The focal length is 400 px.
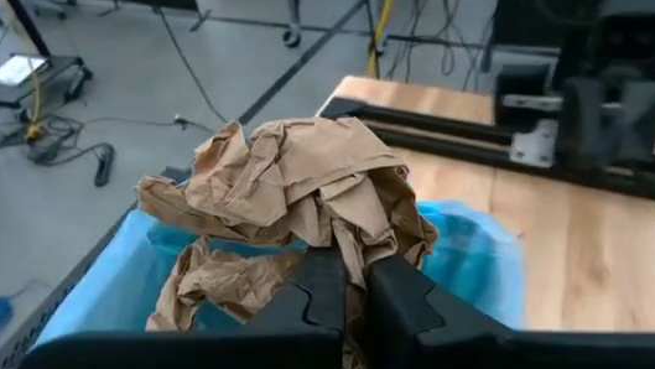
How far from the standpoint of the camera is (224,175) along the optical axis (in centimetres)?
11.1

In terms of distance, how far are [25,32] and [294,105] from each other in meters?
2.13

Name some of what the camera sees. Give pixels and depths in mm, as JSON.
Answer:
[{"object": "crumpled brown paper wad", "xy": [291, 187], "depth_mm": 105}]

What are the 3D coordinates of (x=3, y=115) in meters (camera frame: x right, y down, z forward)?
(-1.988, -0.421, 2.381)

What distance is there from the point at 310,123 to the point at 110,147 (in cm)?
226.5

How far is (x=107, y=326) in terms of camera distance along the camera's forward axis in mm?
198

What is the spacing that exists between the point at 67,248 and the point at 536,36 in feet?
8.09

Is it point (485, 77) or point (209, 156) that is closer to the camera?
point (209, 156)

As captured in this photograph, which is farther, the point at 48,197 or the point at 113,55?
the point at 113,55

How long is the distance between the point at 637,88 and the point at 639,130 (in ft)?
0.10

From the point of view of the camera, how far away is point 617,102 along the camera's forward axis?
30.6 cm

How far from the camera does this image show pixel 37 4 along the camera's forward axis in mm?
3754

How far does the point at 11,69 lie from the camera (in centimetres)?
253.8

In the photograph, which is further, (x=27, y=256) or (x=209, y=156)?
(x=27, y=256)

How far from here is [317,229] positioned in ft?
0.33

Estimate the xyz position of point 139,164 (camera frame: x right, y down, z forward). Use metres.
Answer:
(-0.935, -0.101, 1.963)

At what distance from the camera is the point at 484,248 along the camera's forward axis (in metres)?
0.21

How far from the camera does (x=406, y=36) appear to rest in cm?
264.7
